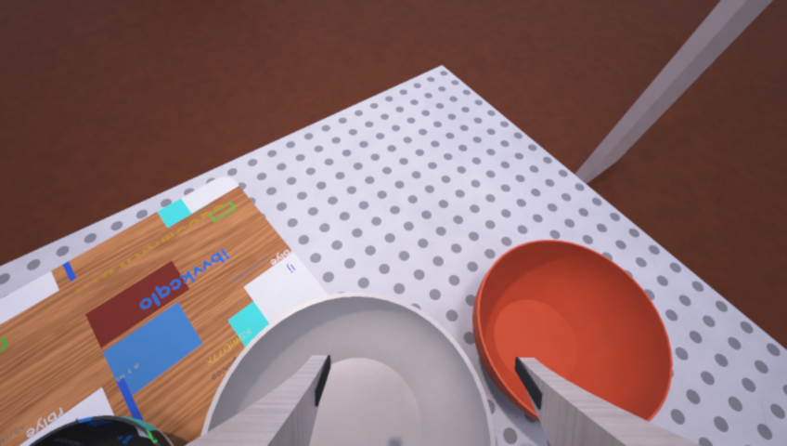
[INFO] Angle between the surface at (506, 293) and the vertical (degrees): 45
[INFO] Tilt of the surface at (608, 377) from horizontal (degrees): 54
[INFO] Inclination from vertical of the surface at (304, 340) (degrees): 41
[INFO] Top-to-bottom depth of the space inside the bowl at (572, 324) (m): 0.049
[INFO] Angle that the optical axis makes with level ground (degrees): 61
